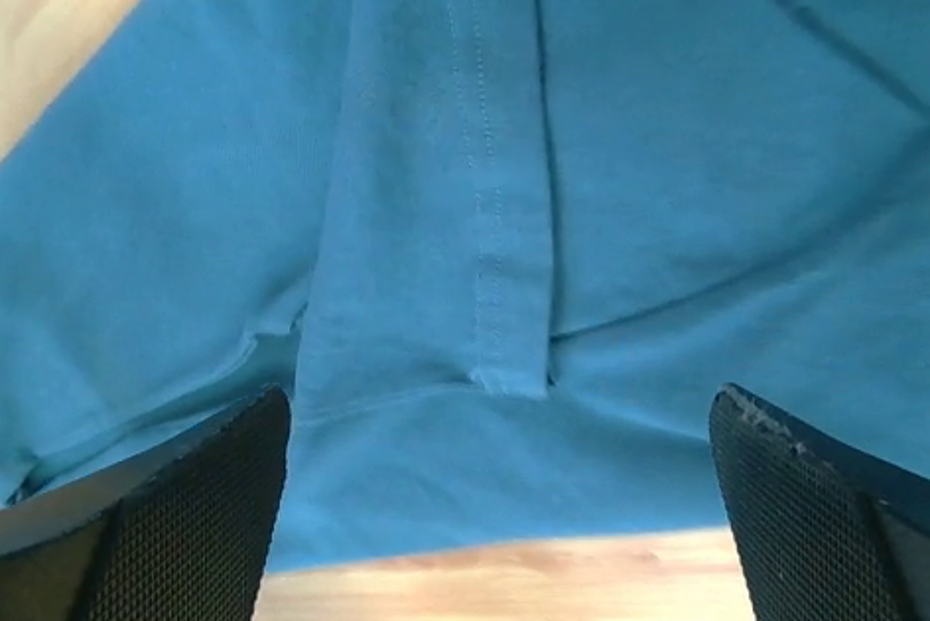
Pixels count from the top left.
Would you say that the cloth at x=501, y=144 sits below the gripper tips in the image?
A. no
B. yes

A.

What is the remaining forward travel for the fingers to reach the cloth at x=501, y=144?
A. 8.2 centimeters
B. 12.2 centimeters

A.

